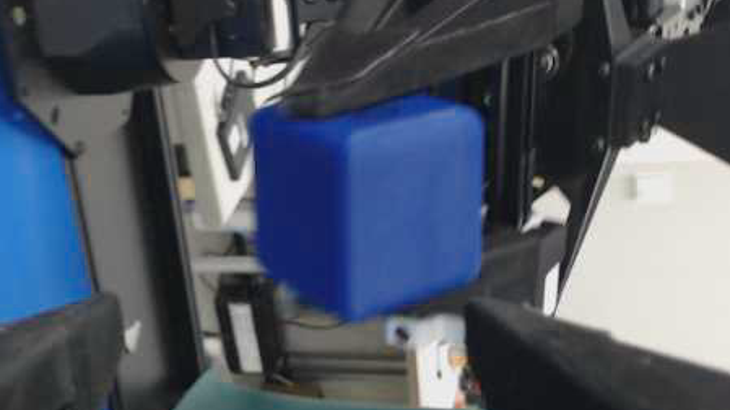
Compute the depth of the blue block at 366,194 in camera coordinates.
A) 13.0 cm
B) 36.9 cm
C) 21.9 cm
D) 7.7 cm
C) 21.9 cm

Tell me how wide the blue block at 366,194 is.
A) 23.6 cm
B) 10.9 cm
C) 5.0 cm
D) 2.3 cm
C) 5.0 cm

